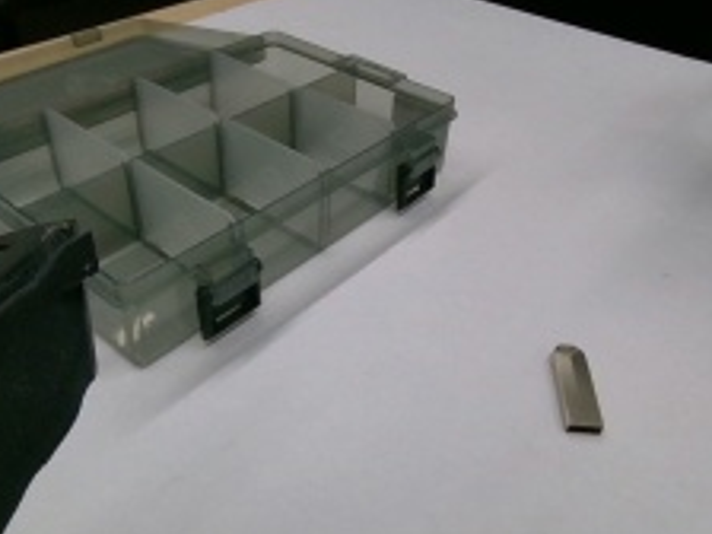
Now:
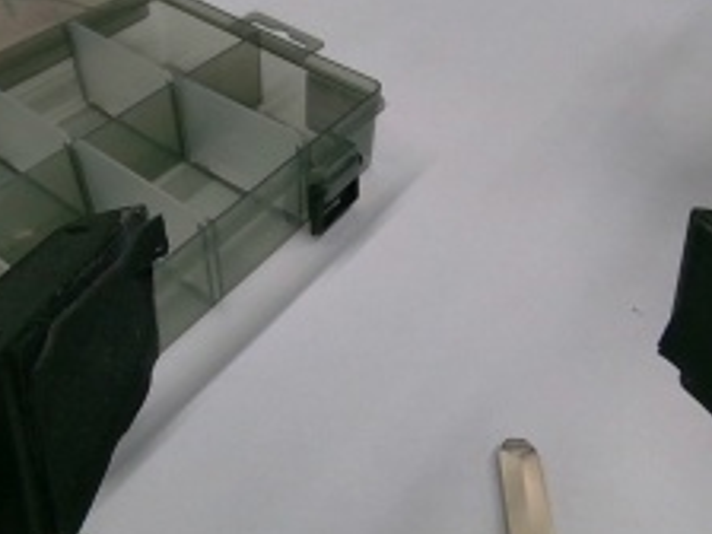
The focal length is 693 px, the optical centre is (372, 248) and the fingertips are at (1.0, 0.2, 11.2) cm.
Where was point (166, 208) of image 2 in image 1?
[293, 163]
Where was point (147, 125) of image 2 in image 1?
[264, 124]
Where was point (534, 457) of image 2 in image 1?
[582, 357]
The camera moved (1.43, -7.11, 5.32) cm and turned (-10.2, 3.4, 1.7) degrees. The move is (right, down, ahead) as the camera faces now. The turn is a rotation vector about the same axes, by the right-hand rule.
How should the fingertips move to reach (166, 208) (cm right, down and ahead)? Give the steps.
In image 1: (293, 163)
Lens distortion: small
With the camera's turn undone = (293, 163) rotated by (10.2, -3.4, -1.7) degrees = (242, 35)
Parallax in y = 35 - 208 = -173 px
Pixels from centre = 35 - 248 = -213 px
Depth = (focal length × move down - pixels from centre × move ahead) / parallax = (693 × (-7.11) - (-213) × 5.32) / (-173) = (-4927.23 - (-1133.16)) / (-173) = -3794.07 / (-173) = 21.9 cm
Right of the camera = (x - centre x) × depth / focal length = (166 - 372) × 21.9 / 693 = -6.5 cm
Down from the camera = (y - centre y) × depth / focal length = (208 - 248) × 21.9 / 693 = -1.3 cm
From the fingertips = (right, down, depth) - fingertips = (-6.5, -1.3, 21.9) - (1.0, 0.2, 11.2) = (-7.5, -1.5, 10.7) cm
Between the fingers? no
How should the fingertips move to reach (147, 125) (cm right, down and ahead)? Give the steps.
In image 1: (264, 124)
Lens distortion: small
With the camera's turn undone = (264, 124) rotated by (10.2, -3.4, -1.7) degrees = (209, -7)
Parallax in y = -7 - 125 = -132 px
Pixels from centre = -7 - 248 = -255 px
Depth = (focal length × move down - pixels from centre × move ahead) / parallax = (693 × (-7.11) - (-255) × 5.32) / (-132) = (-4927.23 - (-1356.6)) / (-132) = -3570.63 / (-132) = 27.1 cm
Right of the camera = (x - centre x) × depth / focal length = (147 - 372) × 27.1 / 693 = -8.8 cm
Down from the camera = (y - centre y) × depth / focal length = (125 - 248) × 27.1 / 693 = -4.8 cm
From the fingertips = (right, down, depth) - fingertips = (-8.8, -4.8, 27.1) - (1.0, 0.2, 11.2) = (-9.8, -5.0, 15.9) cm
Between the fingers? no
